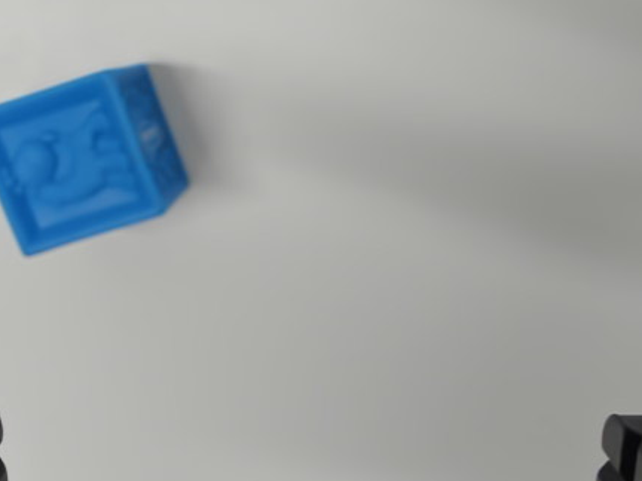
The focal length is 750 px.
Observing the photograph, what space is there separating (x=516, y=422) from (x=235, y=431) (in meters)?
0.127

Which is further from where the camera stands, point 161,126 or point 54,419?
point 54,419

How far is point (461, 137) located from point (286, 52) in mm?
80

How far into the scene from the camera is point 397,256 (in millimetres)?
325

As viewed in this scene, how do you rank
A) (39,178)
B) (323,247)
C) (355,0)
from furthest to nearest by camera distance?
(323,247) > (355,0) > (39,178)

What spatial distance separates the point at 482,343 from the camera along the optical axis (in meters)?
0.334

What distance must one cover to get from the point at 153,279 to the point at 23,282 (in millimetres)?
57

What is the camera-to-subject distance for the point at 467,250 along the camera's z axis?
32.4 centimetres

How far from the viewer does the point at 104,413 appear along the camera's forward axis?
1.129 feet

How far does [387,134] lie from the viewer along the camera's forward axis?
31.3cm

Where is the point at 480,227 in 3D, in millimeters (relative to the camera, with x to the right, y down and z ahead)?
(68, -5, 321)

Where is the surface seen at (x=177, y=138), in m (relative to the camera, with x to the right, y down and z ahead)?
(-0.060, -0.043, 0.315)

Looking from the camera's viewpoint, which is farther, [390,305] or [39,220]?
[390,305]

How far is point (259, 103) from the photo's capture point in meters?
0.311

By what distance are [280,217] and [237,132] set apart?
4.0 cm

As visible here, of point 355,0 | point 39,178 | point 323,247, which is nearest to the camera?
point 39,178

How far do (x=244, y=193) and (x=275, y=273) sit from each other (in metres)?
0.038

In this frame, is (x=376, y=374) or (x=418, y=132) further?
(x=376, y=374)

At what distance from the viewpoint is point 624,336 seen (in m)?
0.332

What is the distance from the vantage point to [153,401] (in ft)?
1.123

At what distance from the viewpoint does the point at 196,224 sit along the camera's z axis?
0.323 meters

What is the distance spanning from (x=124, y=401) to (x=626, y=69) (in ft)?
0.848

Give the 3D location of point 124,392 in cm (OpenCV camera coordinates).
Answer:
(-8.9, 6.9, 34.2)
